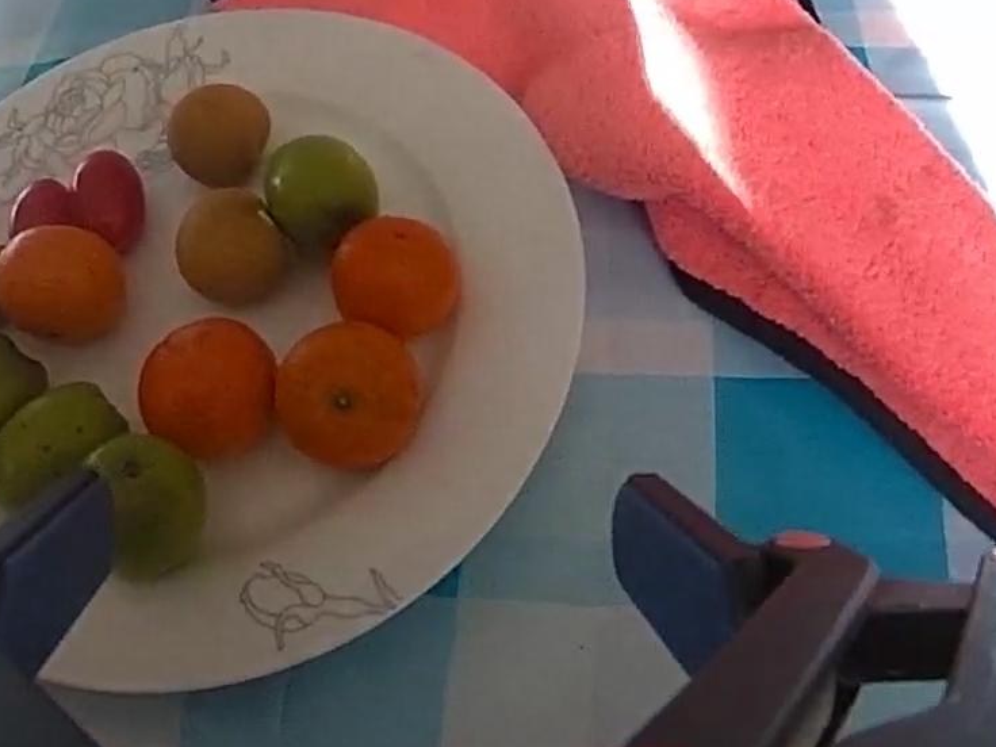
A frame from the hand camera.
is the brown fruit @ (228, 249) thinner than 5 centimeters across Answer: Yes
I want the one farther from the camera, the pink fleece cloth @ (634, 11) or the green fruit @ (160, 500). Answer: pink fleece cloth
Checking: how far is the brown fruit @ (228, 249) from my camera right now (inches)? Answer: 9.9
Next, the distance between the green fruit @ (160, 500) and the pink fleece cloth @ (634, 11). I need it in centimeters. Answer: 17.1
